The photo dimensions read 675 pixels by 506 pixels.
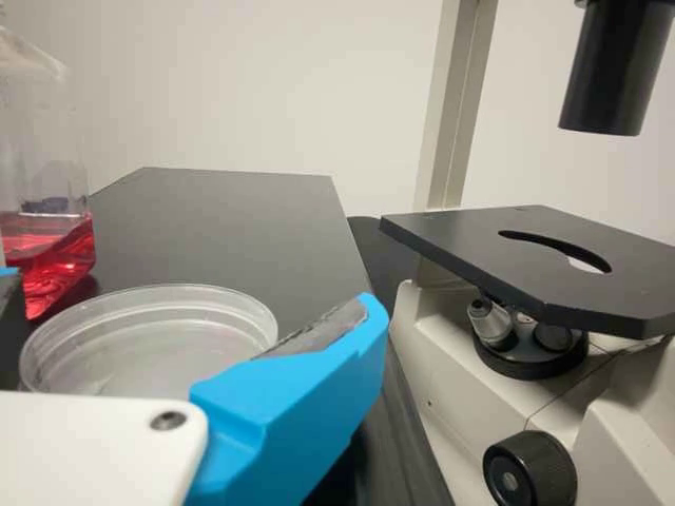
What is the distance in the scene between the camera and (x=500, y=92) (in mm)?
1028

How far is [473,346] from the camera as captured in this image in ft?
1.15

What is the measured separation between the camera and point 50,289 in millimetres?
236

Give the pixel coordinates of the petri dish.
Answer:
[148, 337]

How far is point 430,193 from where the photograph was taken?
1.366ft

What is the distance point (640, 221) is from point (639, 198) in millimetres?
60

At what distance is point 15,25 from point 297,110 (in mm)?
612

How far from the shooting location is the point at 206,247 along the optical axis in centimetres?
33.7

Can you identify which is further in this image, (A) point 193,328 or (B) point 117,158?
(B) point 117,158

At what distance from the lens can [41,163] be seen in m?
0.22

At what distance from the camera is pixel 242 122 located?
1055 millimetres

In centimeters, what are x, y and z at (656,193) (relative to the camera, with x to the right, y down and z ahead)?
(75.7, -13.9, 110.6)

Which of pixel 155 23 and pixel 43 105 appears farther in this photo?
pixel 155 23

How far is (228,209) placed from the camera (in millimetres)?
438

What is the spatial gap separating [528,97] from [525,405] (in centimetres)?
91.5

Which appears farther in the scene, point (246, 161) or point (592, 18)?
point (246, 161)

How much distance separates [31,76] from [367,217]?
0.92 meters

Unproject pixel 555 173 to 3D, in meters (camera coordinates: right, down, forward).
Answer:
(0.513, -0.186, 1.096)
